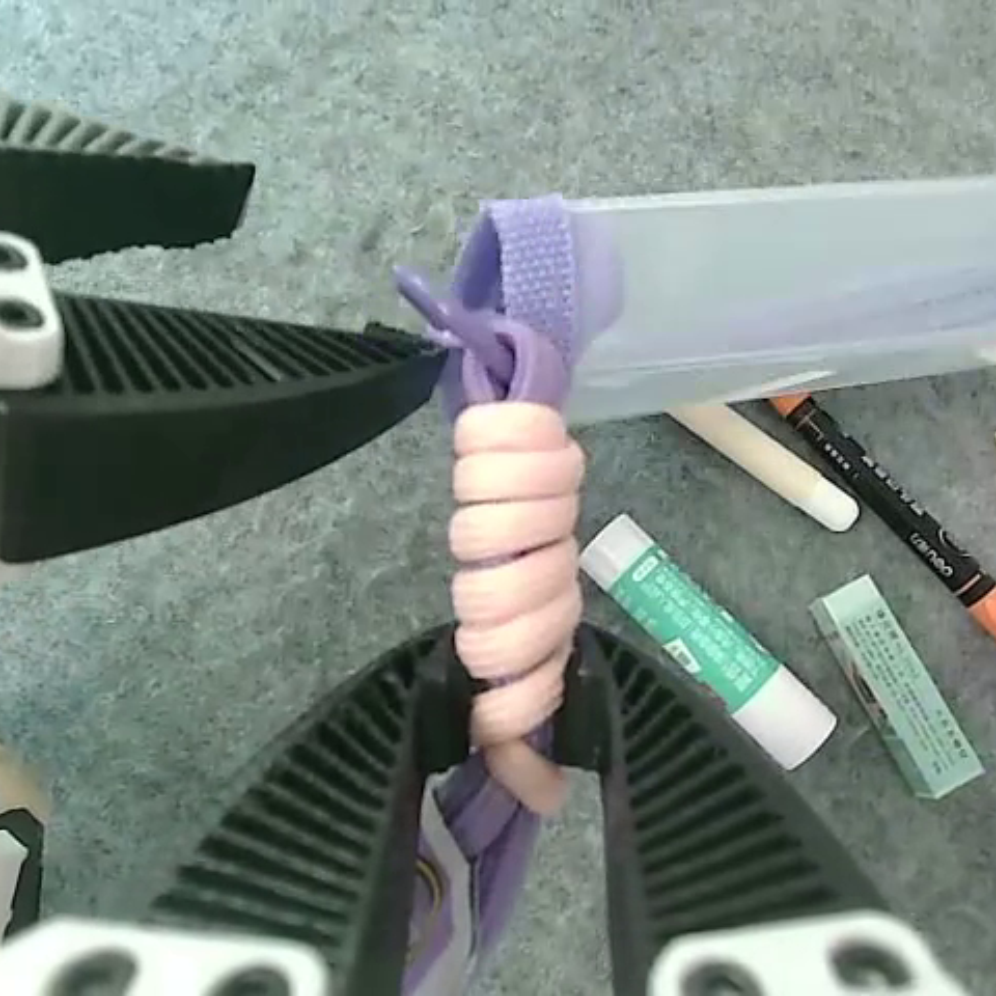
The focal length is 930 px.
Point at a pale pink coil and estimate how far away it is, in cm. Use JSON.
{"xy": [515, 563], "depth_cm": 12.4}
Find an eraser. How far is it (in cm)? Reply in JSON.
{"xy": [895, 687], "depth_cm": 24.6}
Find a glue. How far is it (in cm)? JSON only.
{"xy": [708, 642], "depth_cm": 24.7}
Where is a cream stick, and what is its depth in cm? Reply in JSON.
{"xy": [768, 463], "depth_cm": 26.8}
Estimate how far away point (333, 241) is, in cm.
29.7
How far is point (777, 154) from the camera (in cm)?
30.7
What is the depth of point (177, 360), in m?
0.114
